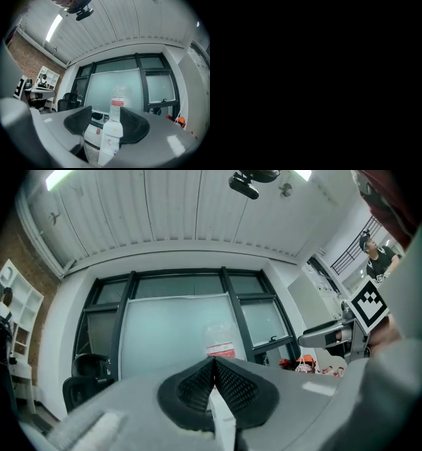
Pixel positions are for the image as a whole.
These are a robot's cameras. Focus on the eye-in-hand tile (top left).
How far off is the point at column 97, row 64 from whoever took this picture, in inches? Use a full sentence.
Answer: The camera sees the point at column 97, row 64 at a depth of 80.0in.
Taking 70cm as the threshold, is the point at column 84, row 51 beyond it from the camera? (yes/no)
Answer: yes
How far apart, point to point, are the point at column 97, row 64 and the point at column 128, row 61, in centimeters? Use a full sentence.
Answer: A straight line from the point at column 97, row 64 to the point at column 128, row 61 would be 125.6cm long.
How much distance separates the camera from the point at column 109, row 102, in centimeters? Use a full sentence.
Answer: The point at column 109, row 102 has a depth from the camera of 119.2cm.
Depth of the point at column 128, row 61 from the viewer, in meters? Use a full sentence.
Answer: The estimated depth of the point at column 128, row 61 from the camera is 1.502m.
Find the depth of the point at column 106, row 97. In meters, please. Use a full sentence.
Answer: Relative to the camera, the point at column 106, row 97 sits at a depth of 1.270m.
